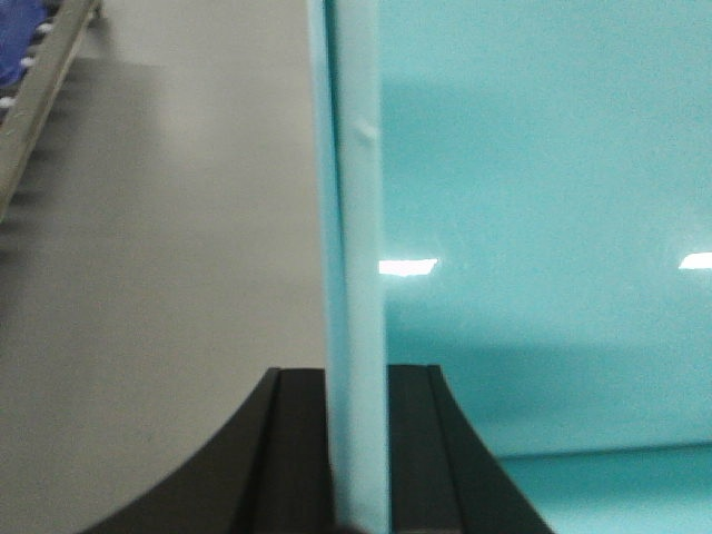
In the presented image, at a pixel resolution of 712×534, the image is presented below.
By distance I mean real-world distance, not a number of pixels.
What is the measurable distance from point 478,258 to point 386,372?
134 mm

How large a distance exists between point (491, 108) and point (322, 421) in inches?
6.45

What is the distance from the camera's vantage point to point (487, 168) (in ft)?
0.734

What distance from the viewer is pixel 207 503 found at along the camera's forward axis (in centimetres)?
7.1

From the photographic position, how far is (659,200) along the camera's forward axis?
21.5 cm

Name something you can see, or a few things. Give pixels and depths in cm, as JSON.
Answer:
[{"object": "light blue-green plastic bin", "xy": [533, 223], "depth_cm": 22.0}]

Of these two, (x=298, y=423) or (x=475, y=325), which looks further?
(x=475, y=325)

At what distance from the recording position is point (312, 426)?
90mm

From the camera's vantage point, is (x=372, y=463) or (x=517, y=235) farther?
(x=517, y=235)

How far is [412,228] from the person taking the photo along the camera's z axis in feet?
0.756

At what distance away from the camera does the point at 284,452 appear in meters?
0.085

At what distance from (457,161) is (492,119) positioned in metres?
0.021

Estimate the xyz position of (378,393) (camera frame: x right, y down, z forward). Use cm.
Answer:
(0.5, 2.2, 7.8)

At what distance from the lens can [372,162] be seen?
0.081 m

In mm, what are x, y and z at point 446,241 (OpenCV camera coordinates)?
(43, 0, 227)

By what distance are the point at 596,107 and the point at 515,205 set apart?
0.047 m

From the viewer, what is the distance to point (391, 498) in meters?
0.073
